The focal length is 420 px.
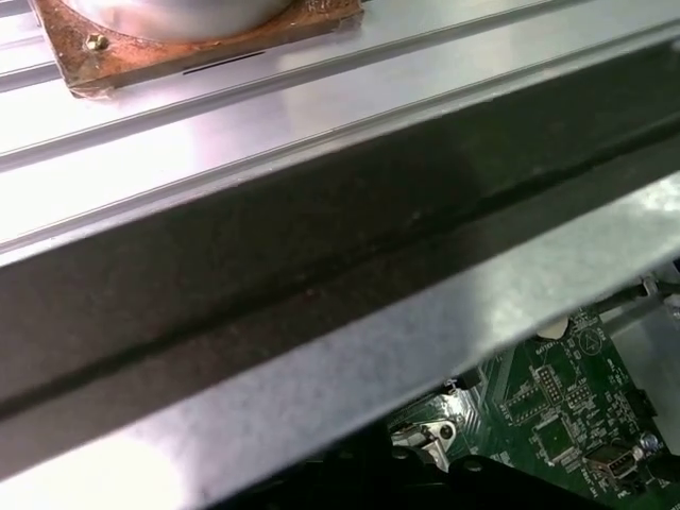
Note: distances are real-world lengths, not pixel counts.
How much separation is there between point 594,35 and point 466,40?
89 mm

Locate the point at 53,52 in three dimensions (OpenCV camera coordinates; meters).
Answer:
(-0.134, -0.097, 0.196)

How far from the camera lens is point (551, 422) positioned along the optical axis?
18.7cm

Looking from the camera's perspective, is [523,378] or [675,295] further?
[675,295]

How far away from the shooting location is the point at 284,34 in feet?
0.727

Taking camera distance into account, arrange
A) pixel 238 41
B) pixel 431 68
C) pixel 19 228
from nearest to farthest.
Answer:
pixel 19 228, pixel 238 41, pixel 431 68

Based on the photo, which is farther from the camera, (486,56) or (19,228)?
(486,56)

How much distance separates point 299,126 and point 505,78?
0.415 ft

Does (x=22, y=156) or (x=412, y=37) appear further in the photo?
(x=412, y=37)

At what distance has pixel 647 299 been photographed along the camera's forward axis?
8.91 inches

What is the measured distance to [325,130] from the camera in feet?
0.716

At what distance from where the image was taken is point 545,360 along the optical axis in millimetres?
193

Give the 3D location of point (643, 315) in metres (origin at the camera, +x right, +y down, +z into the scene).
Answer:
(0.164, 0.030, 0.224)

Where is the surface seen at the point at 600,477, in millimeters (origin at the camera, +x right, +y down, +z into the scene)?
(117, 97, 185)

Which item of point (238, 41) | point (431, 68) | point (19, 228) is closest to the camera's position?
point (19, 228)

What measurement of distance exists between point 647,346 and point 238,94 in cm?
25.2

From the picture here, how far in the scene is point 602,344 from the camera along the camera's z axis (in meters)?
0.200

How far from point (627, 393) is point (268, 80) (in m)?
0.235

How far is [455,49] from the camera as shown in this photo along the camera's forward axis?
244 mm

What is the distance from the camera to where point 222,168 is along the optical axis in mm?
204

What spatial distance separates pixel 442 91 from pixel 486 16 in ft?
0.215

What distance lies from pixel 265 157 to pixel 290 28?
0.241 ft

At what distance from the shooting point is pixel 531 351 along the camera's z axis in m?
0.193
